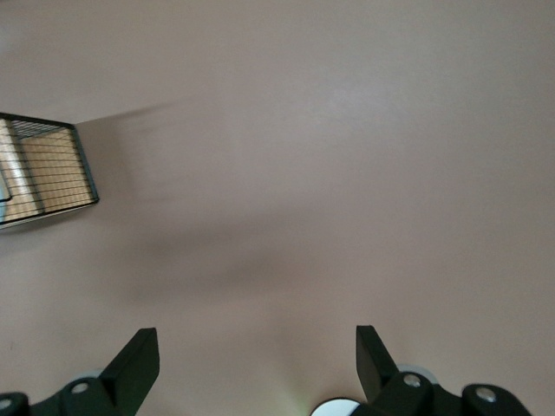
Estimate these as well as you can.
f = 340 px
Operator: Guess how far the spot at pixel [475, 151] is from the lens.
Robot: I'd say 23.8 in.
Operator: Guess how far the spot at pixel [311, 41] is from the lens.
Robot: I'd say 23.3 in.
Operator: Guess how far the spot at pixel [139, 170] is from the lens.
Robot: I'd say 25.7 in.
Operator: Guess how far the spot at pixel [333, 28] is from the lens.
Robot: I'd say 23.1 in.
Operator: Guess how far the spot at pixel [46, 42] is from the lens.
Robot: I'd say 24.5 in.
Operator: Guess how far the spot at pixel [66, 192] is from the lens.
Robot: I'd say 23.5 in.
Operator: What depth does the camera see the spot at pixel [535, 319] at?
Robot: That's 25.6 in.
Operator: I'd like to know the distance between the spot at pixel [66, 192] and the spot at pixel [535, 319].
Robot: It's about 36.2 in.
